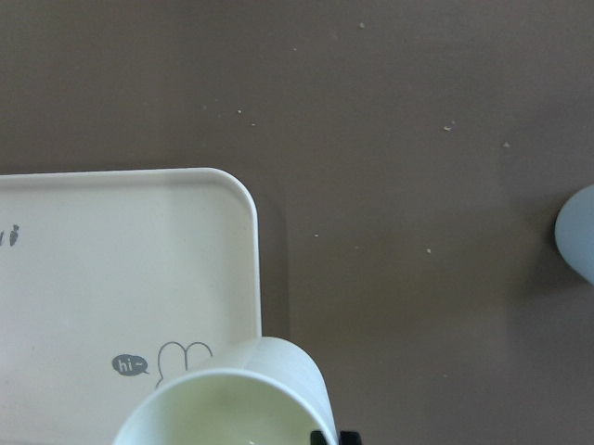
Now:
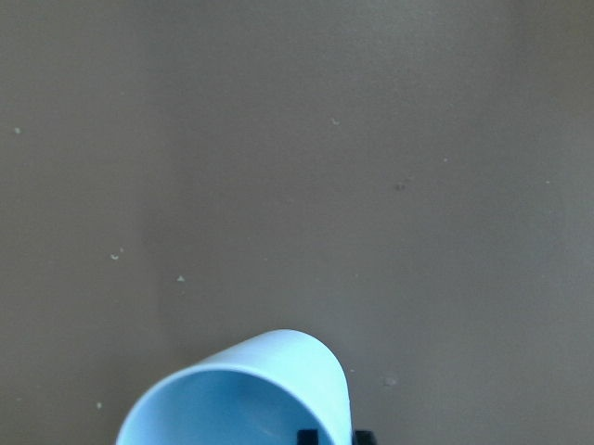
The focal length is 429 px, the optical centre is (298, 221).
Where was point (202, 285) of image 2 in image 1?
[527, 149]
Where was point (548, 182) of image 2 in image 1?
out of view
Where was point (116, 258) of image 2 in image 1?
[449, 128]
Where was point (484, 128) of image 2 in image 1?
out of view
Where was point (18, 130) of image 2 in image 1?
[362, 23]
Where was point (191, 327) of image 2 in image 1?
[515, 185]
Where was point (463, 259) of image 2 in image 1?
out of view
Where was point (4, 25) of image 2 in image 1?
out of view
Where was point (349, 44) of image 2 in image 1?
out of view
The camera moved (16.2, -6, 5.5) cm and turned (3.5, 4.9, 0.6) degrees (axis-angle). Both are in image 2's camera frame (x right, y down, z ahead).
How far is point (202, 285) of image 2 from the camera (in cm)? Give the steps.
Same point in image 1: (527, 149)
Lens distortion: small
Corrected for the turn = (527, 149) rotated by (-3.5, -4.9, -0.6) degrees = (480, 176)
Shift in x = 480 - 202 = 278 px
Pixels from centre = 480 - 298 = 182 px
Depth = (focal length * move right - pixels from centre * move ahead) / shift = (429 * 16.2 - 182 * 5.5) / 278 = (6949.8 - 1001) / 278 = 5948.8 / 278 = 21.4 cm
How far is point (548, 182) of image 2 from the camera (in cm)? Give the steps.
Same point in image 1: out of view, so can't triangulate
Estimated depth ≈ 19.9 cm
